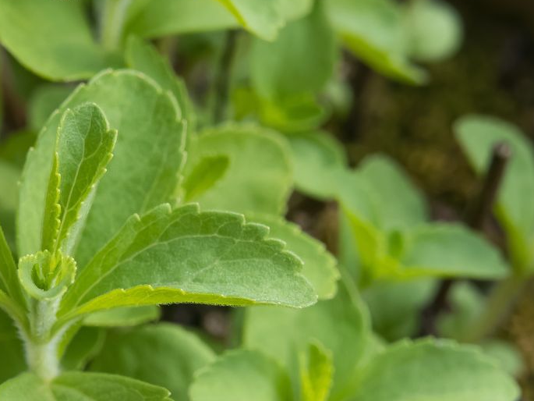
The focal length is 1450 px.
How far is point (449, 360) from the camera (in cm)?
22.7
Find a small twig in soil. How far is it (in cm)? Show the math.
Position in the image: (477, 223)
Opposite edges: (424, 333), (507, 143)
Apparent span = sqrt((507 - 424)^2 + (333 - 143)^2) = 207 px
True span: about 4.0 cm
Depth = focal length * true span / apparent span = 1450 * 4.0 / 207 = 28.0 cm
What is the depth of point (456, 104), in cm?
37.1
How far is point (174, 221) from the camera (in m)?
0.19
